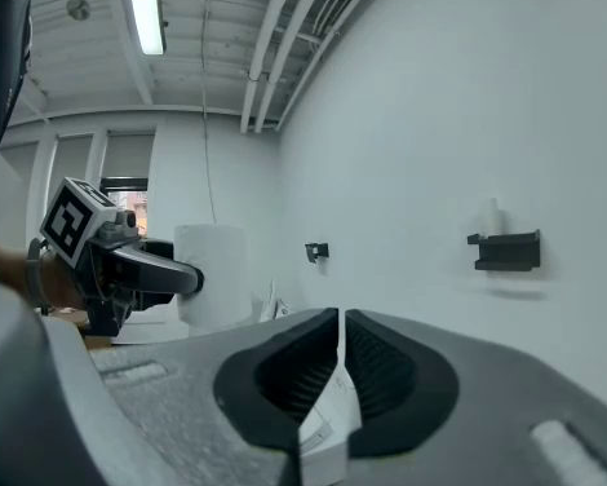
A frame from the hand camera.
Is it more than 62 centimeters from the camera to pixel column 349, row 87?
yes
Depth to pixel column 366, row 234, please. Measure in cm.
95.6 centimeters
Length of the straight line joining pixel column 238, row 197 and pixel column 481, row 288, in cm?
234.3 centimeters
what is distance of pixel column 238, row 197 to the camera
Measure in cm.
226.5 centimeters
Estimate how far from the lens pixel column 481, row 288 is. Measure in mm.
448 millimeters
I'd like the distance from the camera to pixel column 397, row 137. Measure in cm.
68.1 centimeters
